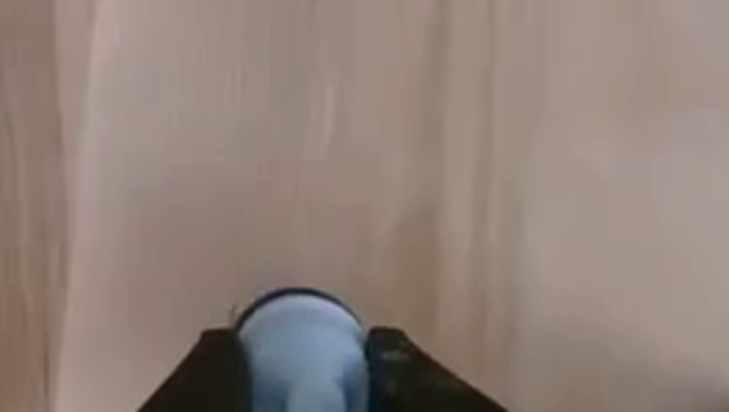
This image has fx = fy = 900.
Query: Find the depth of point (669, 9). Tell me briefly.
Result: Looks like 19.2 centimetres.
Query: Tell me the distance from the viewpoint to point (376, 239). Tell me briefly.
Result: Point (376, 239) sits about 17.7 centimetres away.
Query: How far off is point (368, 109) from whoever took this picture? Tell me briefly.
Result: Close to 17.7 centimetres.
